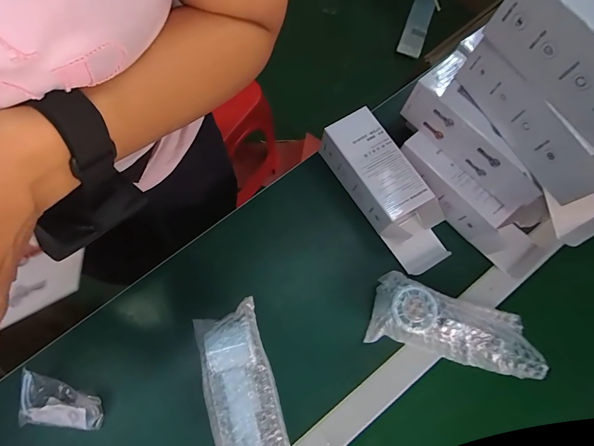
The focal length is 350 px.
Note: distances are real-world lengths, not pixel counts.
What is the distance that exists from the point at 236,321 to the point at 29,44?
35.2 cm

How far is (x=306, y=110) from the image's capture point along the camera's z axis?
4.173 feet

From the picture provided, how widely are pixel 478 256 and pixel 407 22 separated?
147.2cm

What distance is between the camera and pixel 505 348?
1.443 feet

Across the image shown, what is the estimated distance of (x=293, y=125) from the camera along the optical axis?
1.33m

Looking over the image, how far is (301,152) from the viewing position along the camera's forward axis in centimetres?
135.2

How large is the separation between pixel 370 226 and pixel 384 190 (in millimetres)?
77

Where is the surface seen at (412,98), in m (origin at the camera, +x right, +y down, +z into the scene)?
(0.150, -0.164, 0.483)

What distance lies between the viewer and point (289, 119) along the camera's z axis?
4.345ft

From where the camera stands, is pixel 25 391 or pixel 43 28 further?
pixel 25 391

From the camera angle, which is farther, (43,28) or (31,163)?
(31,163)

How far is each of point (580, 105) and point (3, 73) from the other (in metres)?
0.43

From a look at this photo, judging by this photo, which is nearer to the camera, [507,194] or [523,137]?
[523,137]

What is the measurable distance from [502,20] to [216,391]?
0.49m

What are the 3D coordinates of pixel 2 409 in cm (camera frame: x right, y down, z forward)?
(-45.3, 28.7, 49.7)

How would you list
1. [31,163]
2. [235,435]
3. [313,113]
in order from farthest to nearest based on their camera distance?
[313,113] → [235,435] → [31,163]

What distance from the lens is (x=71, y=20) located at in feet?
0.45

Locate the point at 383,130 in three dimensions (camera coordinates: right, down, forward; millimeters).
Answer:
(118, -130, 506)

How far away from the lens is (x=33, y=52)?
0.13 m

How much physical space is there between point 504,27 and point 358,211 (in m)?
0.28

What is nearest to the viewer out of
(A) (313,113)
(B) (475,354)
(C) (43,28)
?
(C) (43,28)

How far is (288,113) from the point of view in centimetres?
131.5

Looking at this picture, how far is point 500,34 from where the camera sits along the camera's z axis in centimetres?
37.4
